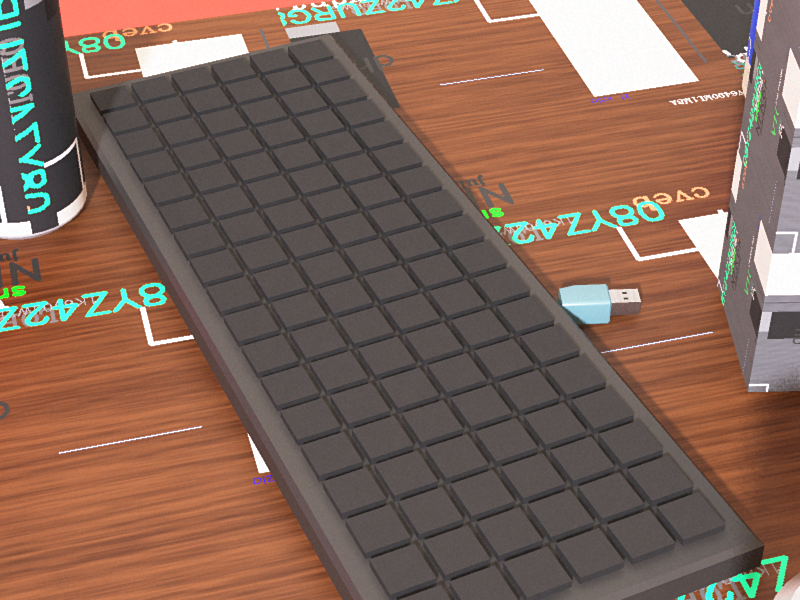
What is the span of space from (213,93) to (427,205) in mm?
127

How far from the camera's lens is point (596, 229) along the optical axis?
2.271 feet

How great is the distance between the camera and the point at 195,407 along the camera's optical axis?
60.8cm

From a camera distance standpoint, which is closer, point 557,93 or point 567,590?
point 567,590

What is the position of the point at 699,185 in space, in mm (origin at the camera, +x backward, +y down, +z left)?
(-717, -49, -129)

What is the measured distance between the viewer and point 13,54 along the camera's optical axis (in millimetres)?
630

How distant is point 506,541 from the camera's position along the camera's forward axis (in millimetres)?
535

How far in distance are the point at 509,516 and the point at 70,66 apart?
0.36m

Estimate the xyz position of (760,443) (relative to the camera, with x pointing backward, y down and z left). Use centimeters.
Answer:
(-59.4, 5.1, -12.9)

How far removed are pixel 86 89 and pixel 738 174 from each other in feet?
1.04

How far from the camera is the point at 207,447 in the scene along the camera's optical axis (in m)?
0.59

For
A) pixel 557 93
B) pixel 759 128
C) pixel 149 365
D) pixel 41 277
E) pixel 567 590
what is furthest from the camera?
pixel 557 93

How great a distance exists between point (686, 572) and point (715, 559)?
0.01 metres

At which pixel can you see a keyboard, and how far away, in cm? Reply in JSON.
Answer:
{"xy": [397, 346], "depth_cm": 60.9}

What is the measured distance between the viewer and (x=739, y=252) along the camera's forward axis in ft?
2.04

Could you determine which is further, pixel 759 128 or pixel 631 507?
pixel 759 128

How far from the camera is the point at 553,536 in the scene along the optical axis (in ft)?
1.76

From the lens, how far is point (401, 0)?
841 millimetres
